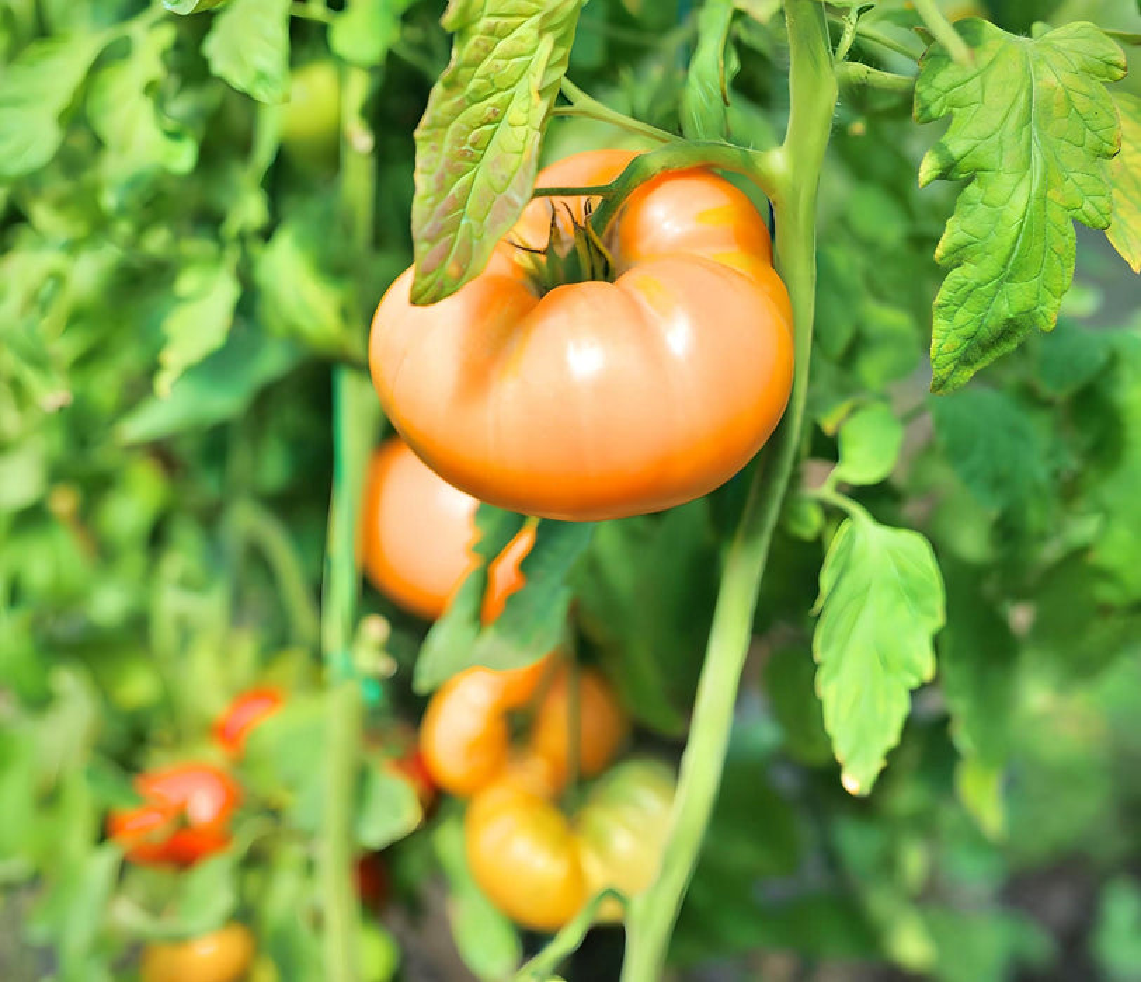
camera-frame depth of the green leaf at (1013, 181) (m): 0.420
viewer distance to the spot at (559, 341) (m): 0.424
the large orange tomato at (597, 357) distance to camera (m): 0.422
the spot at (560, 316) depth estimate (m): 0.427
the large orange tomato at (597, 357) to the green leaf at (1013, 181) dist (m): 0.109
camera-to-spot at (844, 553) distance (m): 0.479
